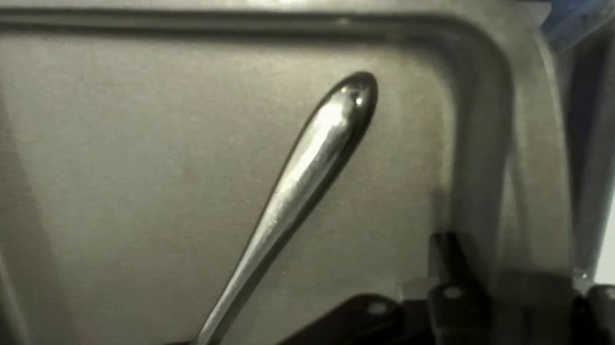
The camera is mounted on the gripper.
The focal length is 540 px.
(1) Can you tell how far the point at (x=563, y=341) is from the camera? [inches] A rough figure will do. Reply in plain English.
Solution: The point at (x=563, y=341) is at a depth of 4 inches.
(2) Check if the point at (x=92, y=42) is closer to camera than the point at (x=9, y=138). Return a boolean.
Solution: True
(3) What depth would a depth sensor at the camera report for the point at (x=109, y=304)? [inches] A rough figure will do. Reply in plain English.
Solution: The distance between the lens and the point at (x=109, y=304) is 10 inches.
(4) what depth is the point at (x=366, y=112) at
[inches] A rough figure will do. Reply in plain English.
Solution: In this image, the depth of the point at (x=366, y=112) is roughly 7 inches.
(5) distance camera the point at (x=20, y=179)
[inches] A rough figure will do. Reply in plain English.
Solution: The image puts the point at (x=20, y=179) at a depth of 9 inches.
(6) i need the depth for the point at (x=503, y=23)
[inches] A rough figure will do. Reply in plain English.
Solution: In camera coordinates, the point at (x=503, y=23) has a depth of 4 inches.
